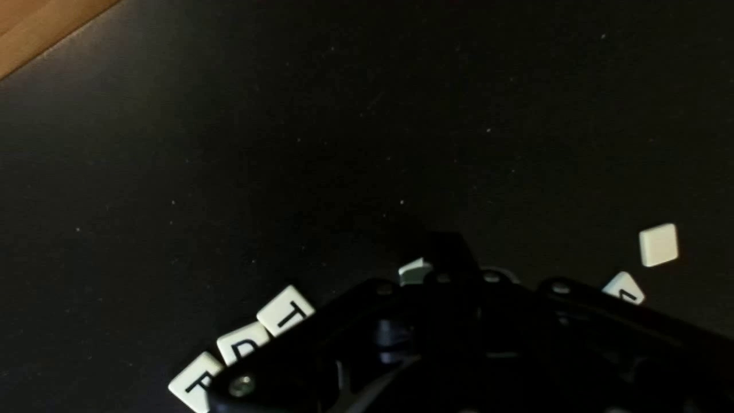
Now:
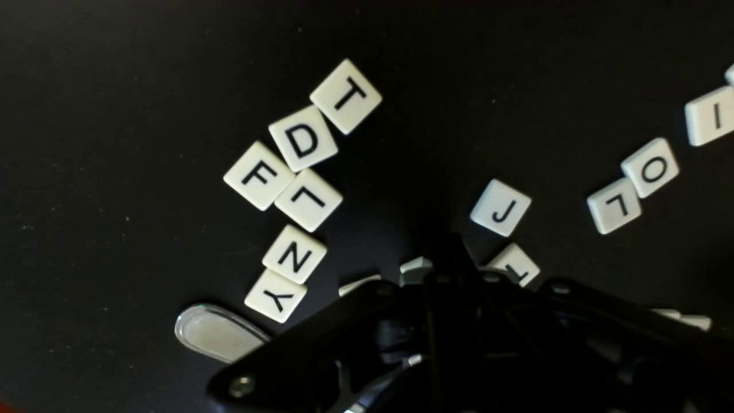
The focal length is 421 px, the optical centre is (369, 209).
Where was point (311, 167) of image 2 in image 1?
hidden
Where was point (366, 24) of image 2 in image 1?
[310, 256]
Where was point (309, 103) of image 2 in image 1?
[257, 317]
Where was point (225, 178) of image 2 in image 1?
[170, 383]
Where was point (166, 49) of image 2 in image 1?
[134, 274]
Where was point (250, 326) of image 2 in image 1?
out of view
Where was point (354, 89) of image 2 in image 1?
[297, 308]
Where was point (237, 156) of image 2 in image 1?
[185, 363]
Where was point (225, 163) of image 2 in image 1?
[172, 369]
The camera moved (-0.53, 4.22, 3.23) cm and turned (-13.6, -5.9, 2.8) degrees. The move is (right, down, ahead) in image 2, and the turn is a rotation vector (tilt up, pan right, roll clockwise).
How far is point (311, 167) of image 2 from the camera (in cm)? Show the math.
In image 1: hidden, so can't triangulate
Depth by eye ≈ 15.8 cm
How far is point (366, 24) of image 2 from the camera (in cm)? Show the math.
In image 1: (310, 256)
Lens distortion: small
Without the rotation = (310, 256) rotated by (13.6, 5.9, -2.8) degrees = (354, 157)
Disparity in y = 157 − 24 = 133 px
Pixels from centre = 157 − 209 = -52 px
Depth = (focal length × move down − pixels from centre × move ahead) ÷ disparity = (421 × 4.22 − (-52) × 3.23) ÷ 133 = (1776.62 − (-167.96)) ÷ 133 = 1944.58 ÷ 133 = 14.6 cm
